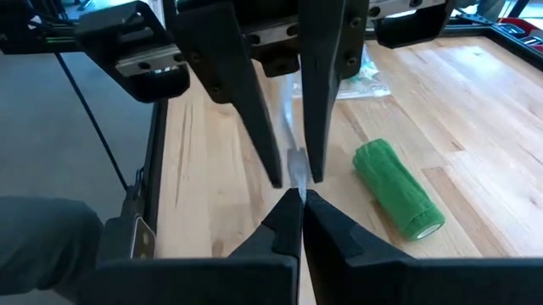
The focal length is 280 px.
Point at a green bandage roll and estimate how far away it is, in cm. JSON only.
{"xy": [417, 217], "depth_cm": 25.9}
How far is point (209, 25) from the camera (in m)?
0.12
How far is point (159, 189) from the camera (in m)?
0.31
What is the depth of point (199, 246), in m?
0.27
